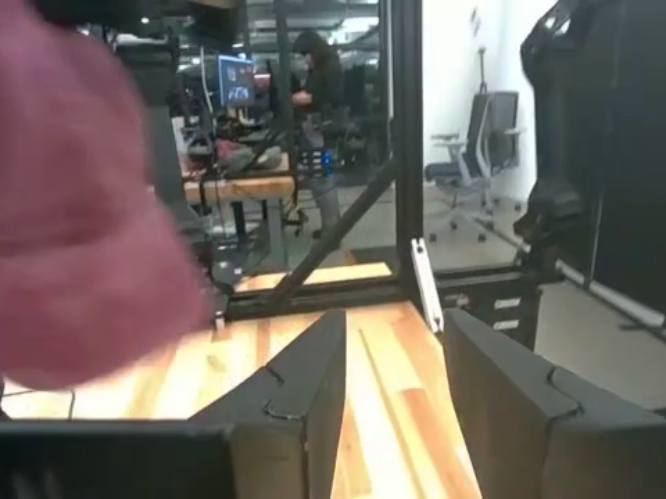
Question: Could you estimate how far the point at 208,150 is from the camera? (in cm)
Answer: 193.5 centimeters

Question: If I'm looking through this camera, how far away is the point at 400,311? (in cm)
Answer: 72.1 centimeters

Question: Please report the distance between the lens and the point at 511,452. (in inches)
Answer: 2.7 inches

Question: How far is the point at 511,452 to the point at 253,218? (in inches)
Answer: 136.1 inches

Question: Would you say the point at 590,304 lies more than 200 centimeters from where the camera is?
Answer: Yes

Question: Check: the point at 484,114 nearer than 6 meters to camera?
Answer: Yes

